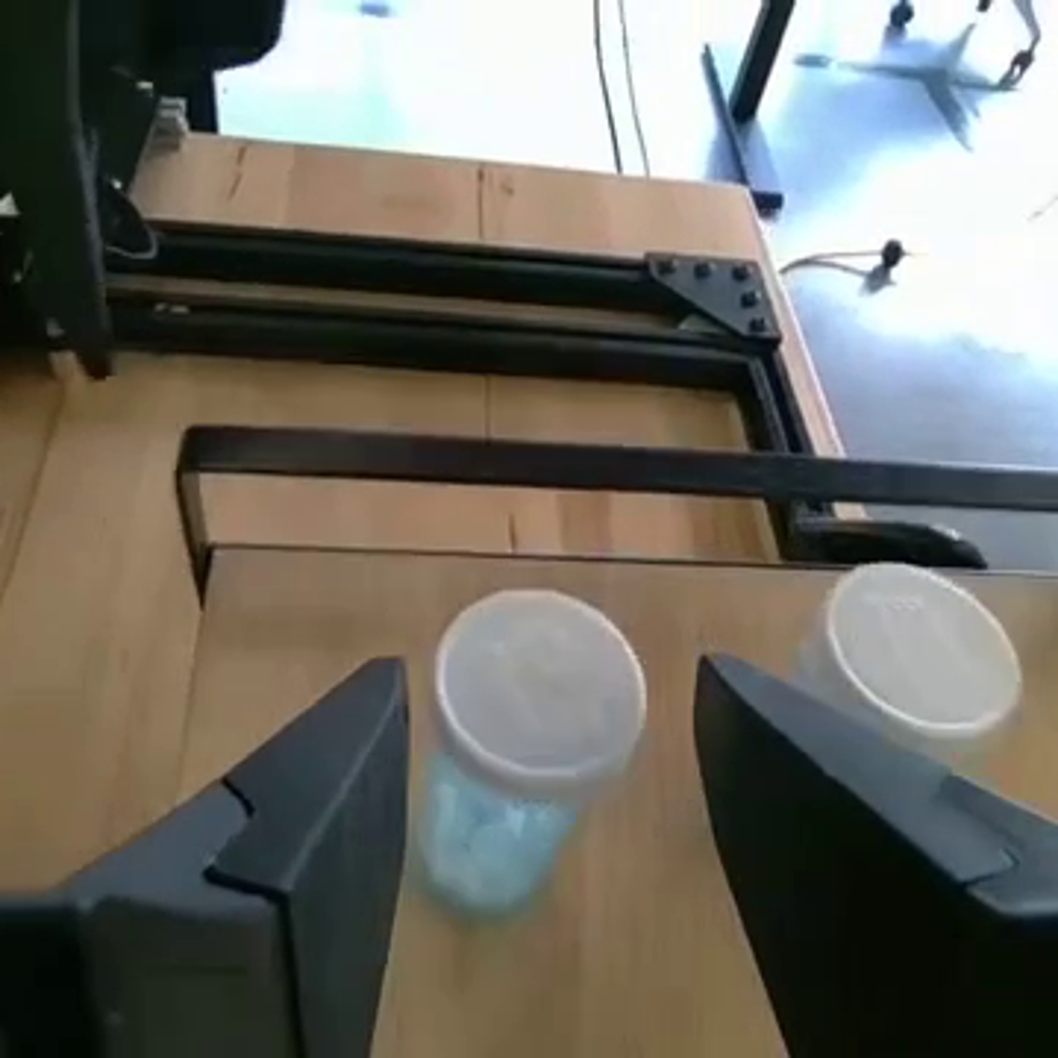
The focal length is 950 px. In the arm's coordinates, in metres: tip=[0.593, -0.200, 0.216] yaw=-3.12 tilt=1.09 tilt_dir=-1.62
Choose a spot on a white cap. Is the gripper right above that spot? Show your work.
White cap: at (539, 689)
Going straight down, the gripper lands at: (559, 713)
Gap right in the image ≈ -0.002 m
Gap up in the image ≈ 0.003 m
Image right, in the arm's axes = (cos(yaw), sin(yaw)) = (cos(-3.12), sin(-3.12)) = (-1.000, -0.022)
Image up, in the arm's axes = (-sin(yaw), cos(yaw)) = (0.022, -1.000)
Move = gap right × image right + gap up × image up = -0.002 × (-1.000, -0.022) + 0.003 × (0.022, -1.000) = (0.002, -0.003) m
Goal = tip + move = (0.593, -0.200) + (0.002, -0.003) = (0.595, -0.203) m
Distance to move = √(0.002² + (-0.003)²) = 0.004 m
Lined up (within 0.02 m)? 0.004 < 0.02, so yes
